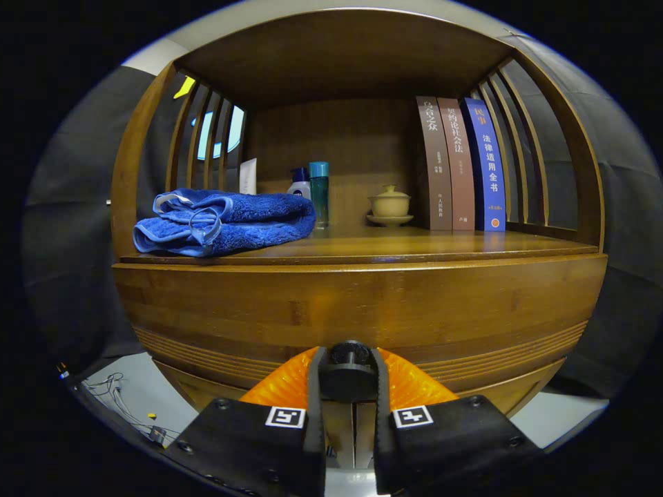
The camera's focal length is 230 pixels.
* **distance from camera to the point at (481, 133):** 251 mm.
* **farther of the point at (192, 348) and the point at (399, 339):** The point at (192, 348).
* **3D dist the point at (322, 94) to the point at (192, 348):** 580 mm.
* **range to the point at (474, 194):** 292 mm.
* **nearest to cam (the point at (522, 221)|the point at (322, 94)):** The point at (522, 221).
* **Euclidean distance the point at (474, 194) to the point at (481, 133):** 120 mm.
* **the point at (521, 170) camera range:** 233 mm.
